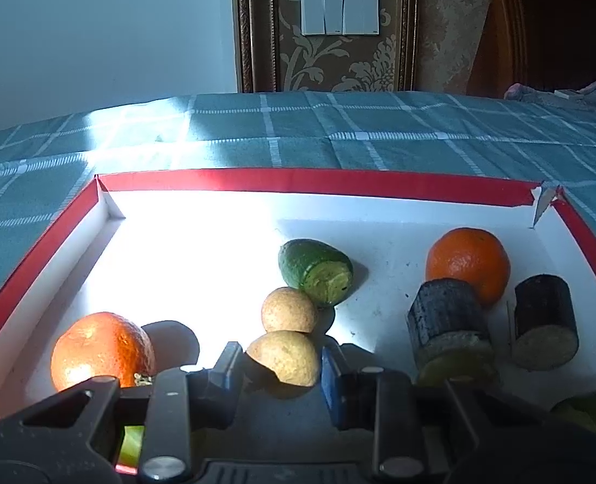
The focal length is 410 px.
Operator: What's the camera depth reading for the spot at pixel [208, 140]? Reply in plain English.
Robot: The spot at pixel [208, 140] has a depth from the camera of 38.6 centimetres.
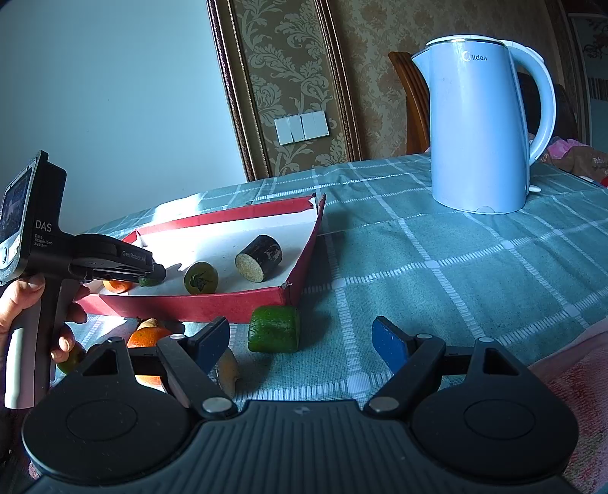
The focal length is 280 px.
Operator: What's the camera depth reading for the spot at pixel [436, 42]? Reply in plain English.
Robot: The spot at pixel [436, 42] has a depth from the camera of 25.2 centimetres.
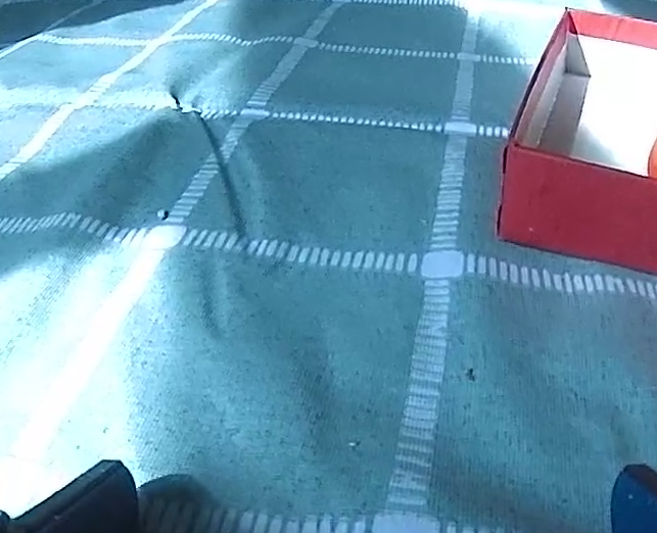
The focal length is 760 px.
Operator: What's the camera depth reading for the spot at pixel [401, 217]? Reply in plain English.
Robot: The spot at pixel [401, 217] has a depth from the camera of 25.4 centimetres.
